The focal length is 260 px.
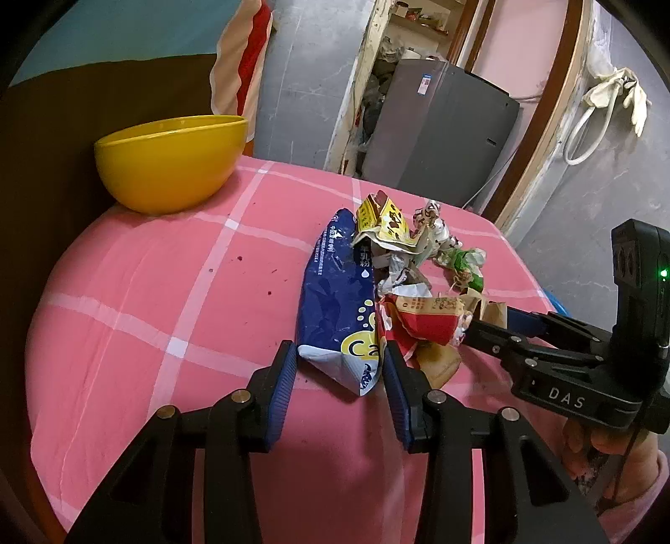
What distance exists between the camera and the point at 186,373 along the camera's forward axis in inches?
3.82

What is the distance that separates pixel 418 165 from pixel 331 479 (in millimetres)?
1171

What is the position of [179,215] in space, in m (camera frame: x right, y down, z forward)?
(-0.118, -0.050, 0.162)

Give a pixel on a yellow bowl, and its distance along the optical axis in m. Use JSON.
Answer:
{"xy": [172, 163], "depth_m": 0.126}

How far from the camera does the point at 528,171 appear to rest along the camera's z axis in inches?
27.10

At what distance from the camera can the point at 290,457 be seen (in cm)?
8.8

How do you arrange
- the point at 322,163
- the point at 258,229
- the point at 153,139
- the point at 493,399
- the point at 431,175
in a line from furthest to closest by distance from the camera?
the point at 431,175 > the point at 322,163 > the point at 258,229 > the point at 493,399 > the point at 153,139

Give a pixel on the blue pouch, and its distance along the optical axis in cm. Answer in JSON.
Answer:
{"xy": [335, 301], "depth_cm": 14.2}

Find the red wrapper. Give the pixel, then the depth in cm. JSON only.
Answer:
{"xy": [423, 318], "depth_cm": 12.7}

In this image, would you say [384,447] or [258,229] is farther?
[258,229]

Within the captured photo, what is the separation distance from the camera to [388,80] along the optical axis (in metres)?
1.107

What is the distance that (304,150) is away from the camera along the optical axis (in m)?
0.610

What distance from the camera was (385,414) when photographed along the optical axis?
0.111 metres

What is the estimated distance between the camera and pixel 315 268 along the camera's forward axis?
6.39 inches

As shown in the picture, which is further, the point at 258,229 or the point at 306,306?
the point at 258,229

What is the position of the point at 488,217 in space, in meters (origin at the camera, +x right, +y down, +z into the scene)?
(0.634, -0.269, 0.912)

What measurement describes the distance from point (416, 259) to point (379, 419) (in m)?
0.111

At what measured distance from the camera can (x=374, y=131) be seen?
130.1 centimetres

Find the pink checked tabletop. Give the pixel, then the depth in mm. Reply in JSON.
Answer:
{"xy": [168, 293], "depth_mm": 118}

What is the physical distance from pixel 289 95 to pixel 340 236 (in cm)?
53.0

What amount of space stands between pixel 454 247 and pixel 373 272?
10.1 cm
